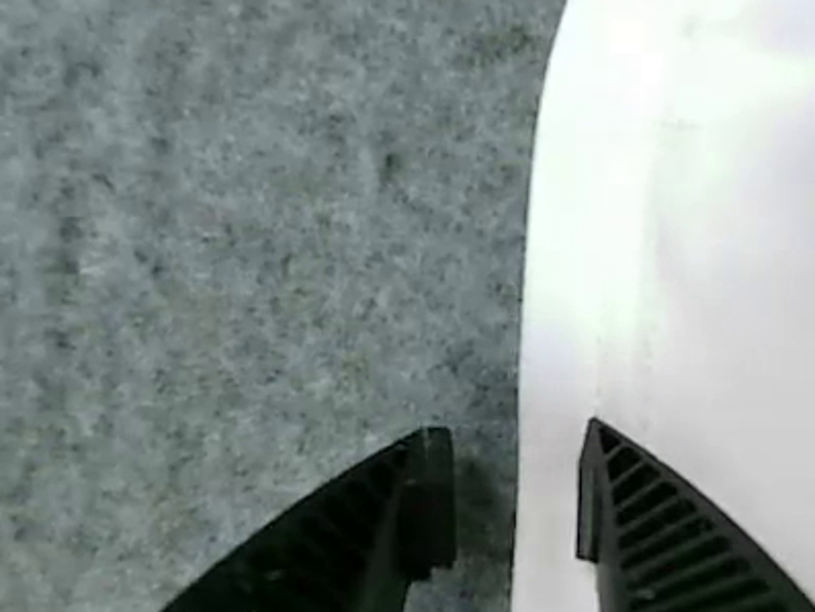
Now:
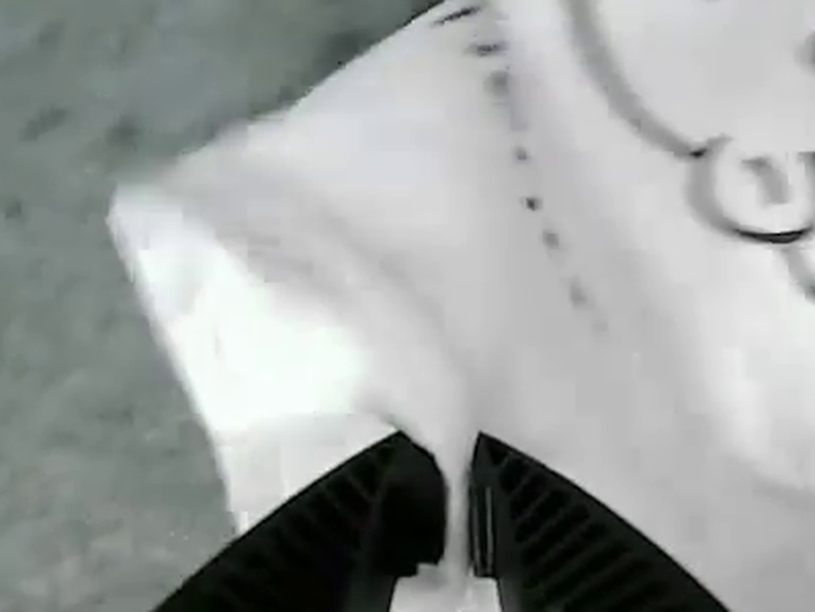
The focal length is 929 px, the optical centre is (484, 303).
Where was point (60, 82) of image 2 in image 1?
out of view
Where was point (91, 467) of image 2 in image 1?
hidden
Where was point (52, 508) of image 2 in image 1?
hidden
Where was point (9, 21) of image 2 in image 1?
out of view
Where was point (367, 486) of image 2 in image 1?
on the gripper
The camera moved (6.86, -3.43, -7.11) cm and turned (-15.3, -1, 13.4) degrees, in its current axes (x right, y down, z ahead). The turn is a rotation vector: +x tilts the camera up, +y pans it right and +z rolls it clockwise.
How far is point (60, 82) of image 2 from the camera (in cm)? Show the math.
Same point in image 1: out of view, so can't triangulate
Depth: about 18.4 cm
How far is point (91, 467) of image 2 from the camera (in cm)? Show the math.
Same point in image 1: hidden, so can't triangulate
Depth: about 21.0 cm
